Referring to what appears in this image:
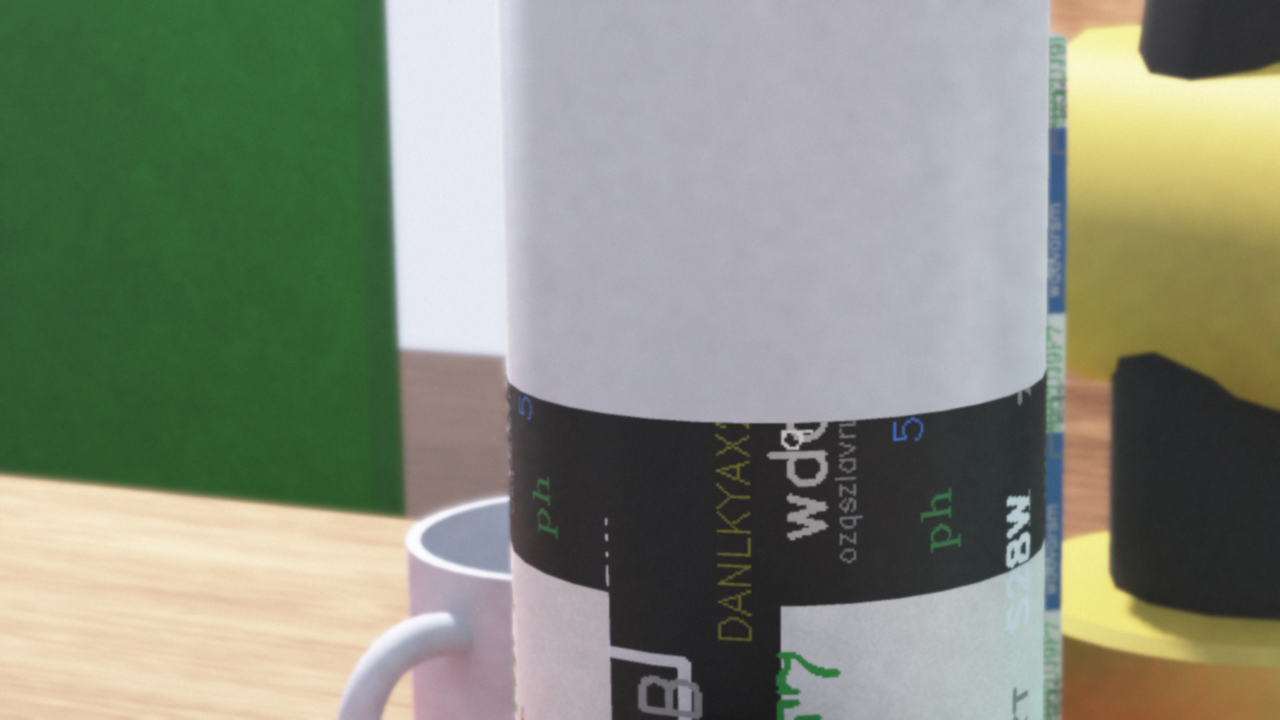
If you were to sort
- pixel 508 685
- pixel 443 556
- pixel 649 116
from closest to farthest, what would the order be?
pixel 649 116
pixel 508 685
pixel 443 556

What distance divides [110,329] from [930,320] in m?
2.75

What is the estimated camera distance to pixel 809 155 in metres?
0.37

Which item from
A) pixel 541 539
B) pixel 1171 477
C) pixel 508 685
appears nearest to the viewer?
pixel 541 539

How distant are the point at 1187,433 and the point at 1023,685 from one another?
29.4 centimetres

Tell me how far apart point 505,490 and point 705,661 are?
4.19m

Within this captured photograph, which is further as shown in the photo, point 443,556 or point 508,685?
point 443,556

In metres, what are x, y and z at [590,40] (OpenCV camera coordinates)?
(-0.007, -0.047, 0.374)

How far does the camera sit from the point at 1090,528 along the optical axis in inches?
99.91

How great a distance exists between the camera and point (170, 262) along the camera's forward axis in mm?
2983

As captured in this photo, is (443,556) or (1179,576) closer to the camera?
(443,556)

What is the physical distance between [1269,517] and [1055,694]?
3.79 inches

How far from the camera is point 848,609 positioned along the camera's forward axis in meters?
0.38

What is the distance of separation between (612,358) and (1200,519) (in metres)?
0.34

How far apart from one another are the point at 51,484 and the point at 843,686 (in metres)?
0.70

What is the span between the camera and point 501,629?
57.6cm

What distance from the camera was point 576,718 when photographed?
1.304 ft

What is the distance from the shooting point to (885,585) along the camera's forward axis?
1.249ft

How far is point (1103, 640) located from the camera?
2.225 ft

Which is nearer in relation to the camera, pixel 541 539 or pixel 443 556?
pixel 541 539

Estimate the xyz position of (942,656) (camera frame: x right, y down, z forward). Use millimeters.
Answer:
(46, 45, 387)

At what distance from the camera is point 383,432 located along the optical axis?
2925 millimetres

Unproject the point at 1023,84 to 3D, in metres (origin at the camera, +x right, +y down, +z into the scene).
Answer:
(0.058, -0.042, 0.385)
